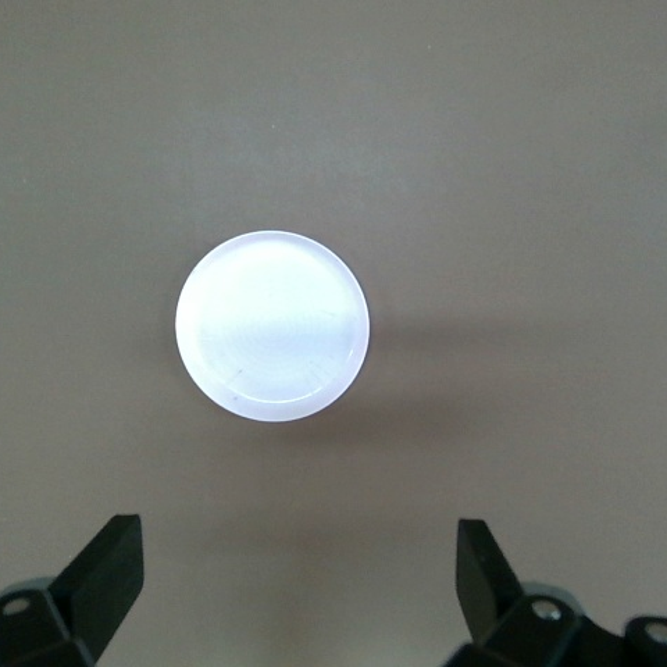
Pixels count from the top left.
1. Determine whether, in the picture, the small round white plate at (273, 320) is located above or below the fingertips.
Above
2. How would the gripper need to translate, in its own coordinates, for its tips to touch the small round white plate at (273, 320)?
Left by 2.0in, up by 1.3in, forward by 14.8in
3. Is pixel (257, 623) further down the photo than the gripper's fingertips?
Yes
